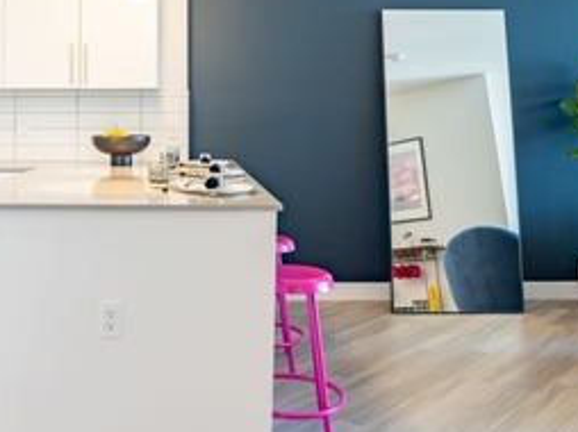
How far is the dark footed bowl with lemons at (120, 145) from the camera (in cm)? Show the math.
Opposite edges: (91, 135), (147, 148)
Actual size: about 27.4 cm
Size in the image = sqrt((147 - 91)^2 + (148 - 135)^2) = 57 px
Focal length: about 720 px
Distance from the camera = focal length * actual size / size in the image = 720 * 27.4 / 57 = 346.1 cm
